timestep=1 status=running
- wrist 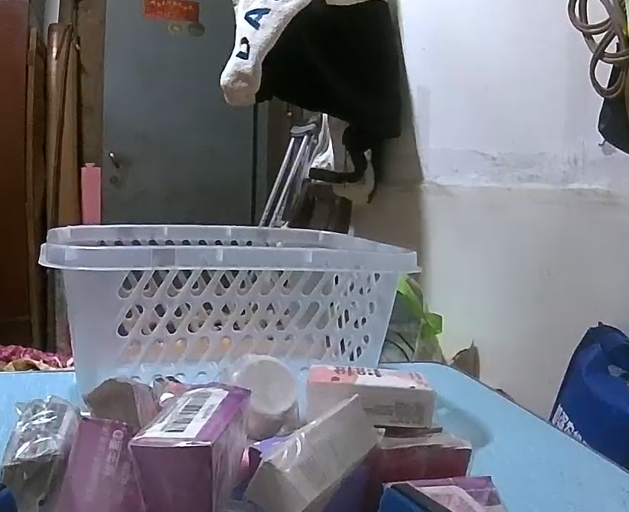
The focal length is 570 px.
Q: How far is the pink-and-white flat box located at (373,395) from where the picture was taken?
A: 0.28 m
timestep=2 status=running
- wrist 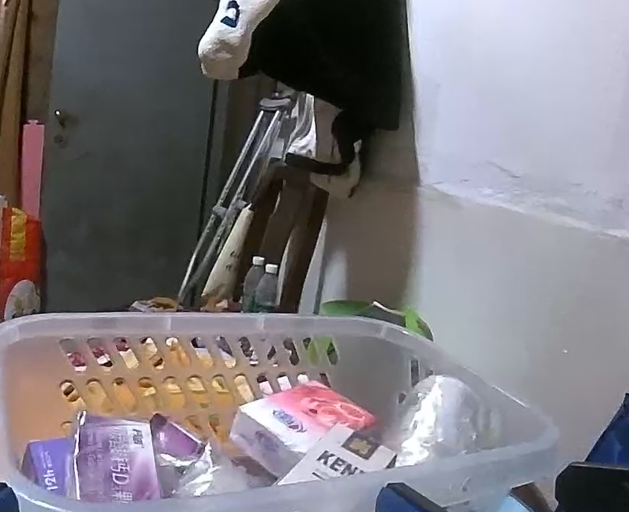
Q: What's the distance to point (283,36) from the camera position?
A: 1.13 m
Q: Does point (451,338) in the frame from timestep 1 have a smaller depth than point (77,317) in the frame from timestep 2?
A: no
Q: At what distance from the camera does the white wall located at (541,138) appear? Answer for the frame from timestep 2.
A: 0.95 m
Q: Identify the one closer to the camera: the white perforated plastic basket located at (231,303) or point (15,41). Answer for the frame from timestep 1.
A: the white perforated plastic basket located at (231,303)
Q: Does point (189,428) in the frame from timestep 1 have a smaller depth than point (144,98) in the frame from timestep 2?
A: yes
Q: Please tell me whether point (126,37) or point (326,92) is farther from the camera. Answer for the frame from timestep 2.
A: point (126,37)
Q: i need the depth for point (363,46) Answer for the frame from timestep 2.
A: 1.24 m
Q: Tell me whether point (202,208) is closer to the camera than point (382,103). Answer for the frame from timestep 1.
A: no
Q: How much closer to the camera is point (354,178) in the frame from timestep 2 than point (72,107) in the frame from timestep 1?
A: 1.15 m
